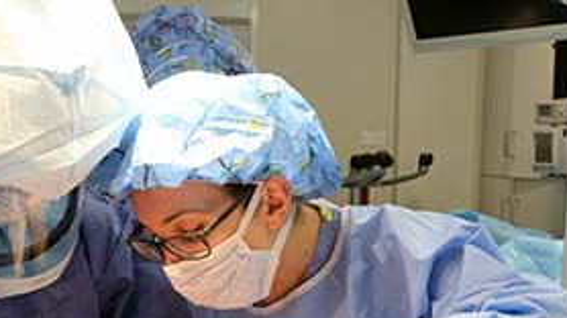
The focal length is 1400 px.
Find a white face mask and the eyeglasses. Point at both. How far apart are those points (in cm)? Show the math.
White face mask: at (231, 268), depth: about 181.9 cm
Eyeglasses: at (186, 239), depth: about 178.3 cm
Offset across the image: about 6.6 cm
Depth offset = 181.9 - 178.3 = 3.6 cm
Straight-line distance = sqrt(offset across the image^2 + depth offset^2) = sqrt(6.6^2 + 3.6^2) = 7.5 cm
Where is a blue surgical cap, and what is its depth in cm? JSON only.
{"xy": [229, 135], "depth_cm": 173.3}
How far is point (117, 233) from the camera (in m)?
1.922
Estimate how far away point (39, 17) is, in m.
1.629
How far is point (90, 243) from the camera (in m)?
1.895
